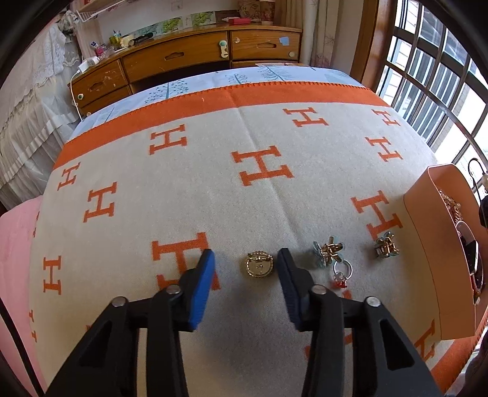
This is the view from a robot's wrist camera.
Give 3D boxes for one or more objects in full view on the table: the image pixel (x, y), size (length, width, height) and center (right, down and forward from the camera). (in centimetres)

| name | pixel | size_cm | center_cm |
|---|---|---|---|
| small metal hair claw | [327, 254] | [2.2, 1.8, 1.6] | [6.0, 3.7, 11.9] |

